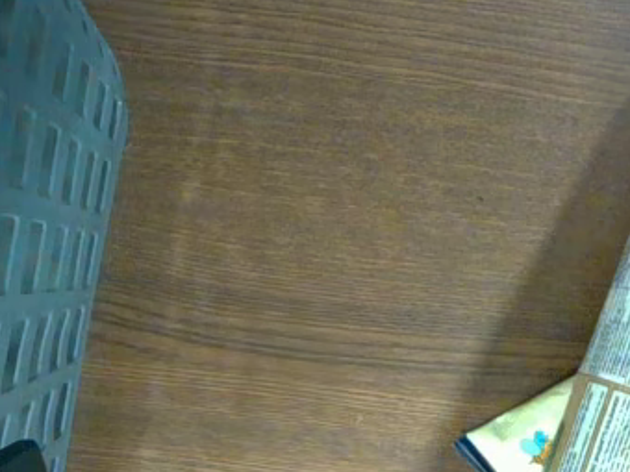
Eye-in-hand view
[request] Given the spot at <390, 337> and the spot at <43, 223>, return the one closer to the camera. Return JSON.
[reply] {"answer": "spot at <43, 223>"}
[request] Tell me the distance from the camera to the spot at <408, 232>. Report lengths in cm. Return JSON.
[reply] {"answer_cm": 34.2}
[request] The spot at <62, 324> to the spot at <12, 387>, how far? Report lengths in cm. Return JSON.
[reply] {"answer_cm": 5.2}
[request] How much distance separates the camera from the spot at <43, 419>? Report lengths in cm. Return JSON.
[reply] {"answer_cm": 29.7}
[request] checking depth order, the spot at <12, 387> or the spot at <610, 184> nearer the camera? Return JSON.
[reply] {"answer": "spot at <12, 387>"}
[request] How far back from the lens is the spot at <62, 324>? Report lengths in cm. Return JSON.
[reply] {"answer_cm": 30.5}
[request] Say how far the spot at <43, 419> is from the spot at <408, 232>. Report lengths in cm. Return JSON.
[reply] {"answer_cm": 21.2}
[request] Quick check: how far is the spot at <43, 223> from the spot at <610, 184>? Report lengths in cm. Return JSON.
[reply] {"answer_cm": 29.7}
